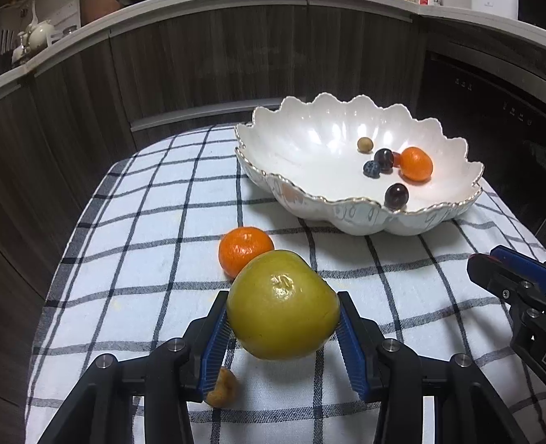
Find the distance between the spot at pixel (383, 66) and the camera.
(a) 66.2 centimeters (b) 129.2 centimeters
(a) 66.2 centimeters
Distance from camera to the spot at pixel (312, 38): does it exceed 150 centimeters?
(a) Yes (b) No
(b) No
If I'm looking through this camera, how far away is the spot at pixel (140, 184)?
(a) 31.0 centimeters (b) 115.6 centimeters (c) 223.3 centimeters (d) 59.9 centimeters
(a) 31.0 centimeters
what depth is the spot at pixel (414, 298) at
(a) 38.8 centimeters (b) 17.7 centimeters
(b) 17.7 centimeters
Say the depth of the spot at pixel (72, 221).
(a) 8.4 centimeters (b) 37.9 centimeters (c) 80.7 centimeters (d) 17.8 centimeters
(c) 80.7 centimeters
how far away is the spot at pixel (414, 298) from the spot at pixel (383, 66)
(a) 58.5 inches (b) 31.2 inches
(b) 31.2 inches
